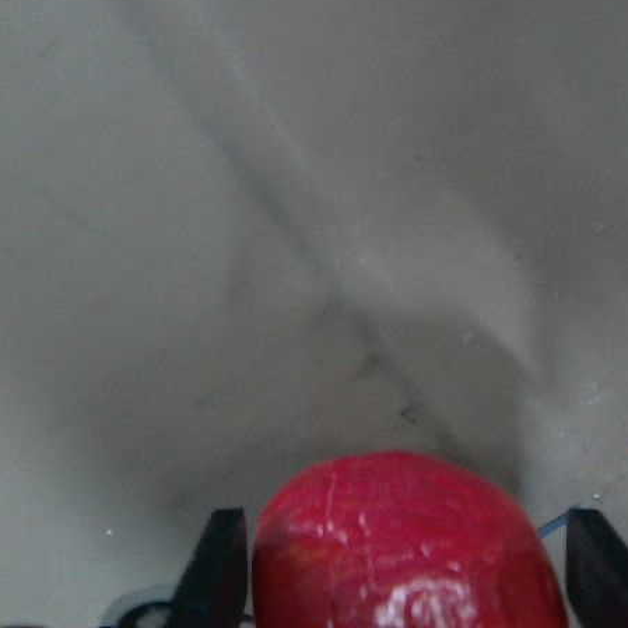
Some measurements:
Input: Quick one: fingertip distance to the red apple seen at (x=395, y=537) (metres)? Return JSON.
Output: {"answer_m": 0.012}
